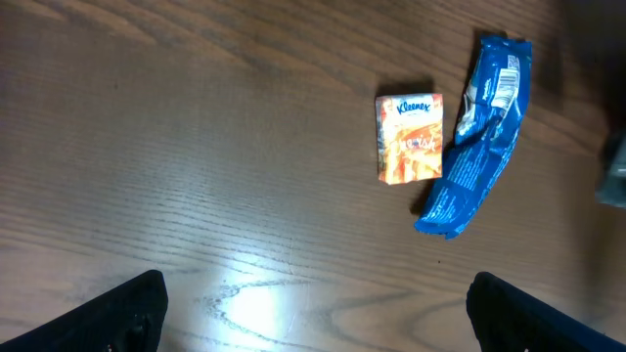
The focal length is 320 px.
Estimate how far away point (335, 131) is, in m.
0.28
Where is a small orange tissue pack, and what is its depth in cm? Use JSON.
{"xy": [409, 113], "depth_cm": 26.1}
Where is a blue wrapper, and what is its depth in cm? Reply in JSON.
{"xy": [499, 88], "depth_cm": 27.2}
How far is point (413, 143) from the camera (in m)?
0.27
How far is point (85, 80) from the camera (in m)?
0.23
